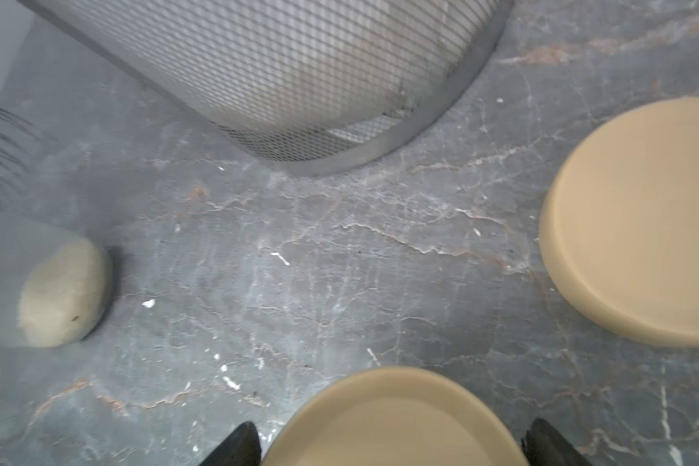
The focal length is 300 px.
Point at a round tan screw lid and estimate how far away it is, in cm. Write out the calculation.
Pixel: (685, 216)
Edge pixels: (684, 98), (684, 345)
Size in the image = 345 - 98 = 247 px
True size ≈ 8.1 cm
Depth = focal length × true size / size in the image = 300 × 8.1 / 247 = 9.8 cm
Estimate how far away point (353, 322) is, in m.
0.16
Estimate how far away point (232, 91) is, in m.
0.12
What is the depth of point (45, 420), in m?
0.23
